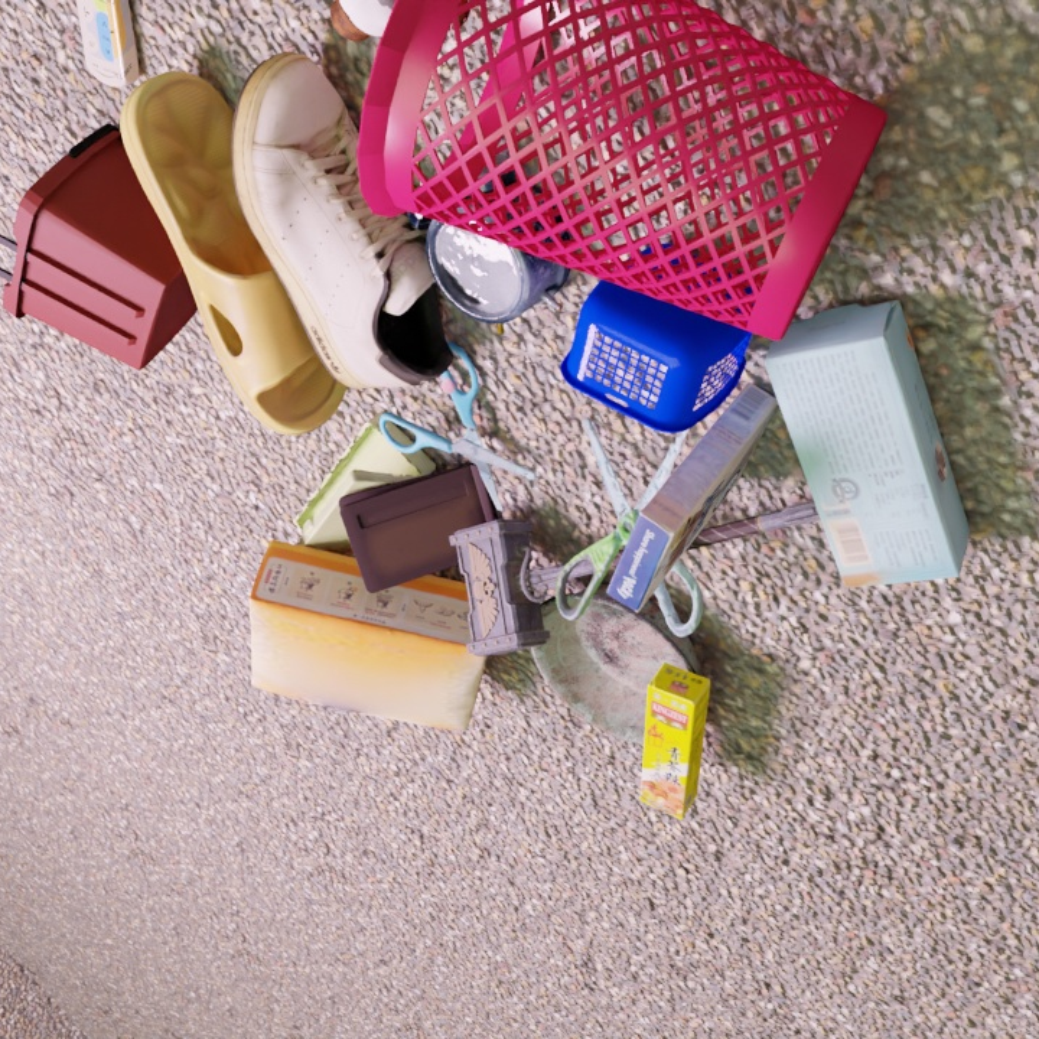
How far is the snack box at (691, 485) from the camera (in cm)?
82.9
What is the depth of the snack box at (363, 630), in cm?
112.0
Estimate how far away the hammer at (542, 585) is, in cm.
94.8
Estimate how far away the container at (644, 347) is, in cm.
78.7
